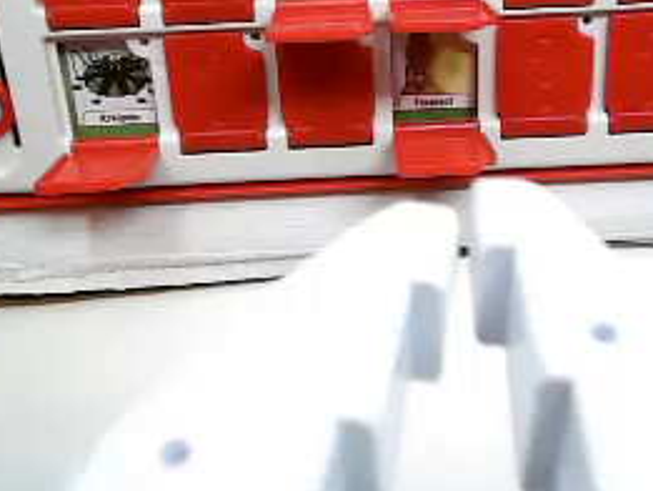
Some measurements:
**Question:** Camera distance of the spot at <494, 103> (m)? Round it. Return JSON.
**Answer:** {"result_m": 0.25}

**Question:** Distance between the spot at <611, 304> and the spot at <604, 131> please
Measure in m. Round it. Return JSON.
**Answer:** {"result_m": 0.19}

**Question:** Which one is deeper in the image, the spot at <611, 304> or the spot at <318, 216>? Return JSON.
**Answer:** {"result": "spot at <318, 216>"}

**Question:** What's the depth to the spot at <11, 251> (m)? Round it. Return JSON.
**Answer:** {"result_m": 0.27}

